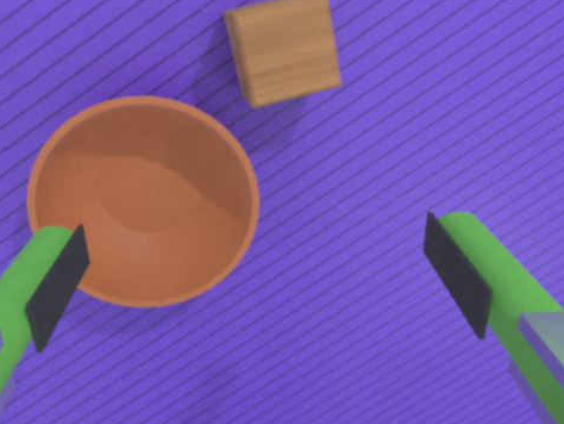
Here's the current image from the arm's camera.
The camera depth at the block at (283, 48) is 18 centimeters.
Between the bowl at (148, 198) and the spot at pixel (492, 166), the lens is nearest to the bowl at (148, 198).
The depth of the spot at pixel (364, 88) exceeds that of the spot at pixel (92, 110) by 5 centimeters.
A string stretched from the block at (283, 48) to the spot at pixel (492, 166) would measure 14 centimeters.
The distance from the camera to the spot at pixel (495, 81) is 25 centimeters.
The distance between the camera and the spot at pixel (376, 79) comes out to 23 centimeters.
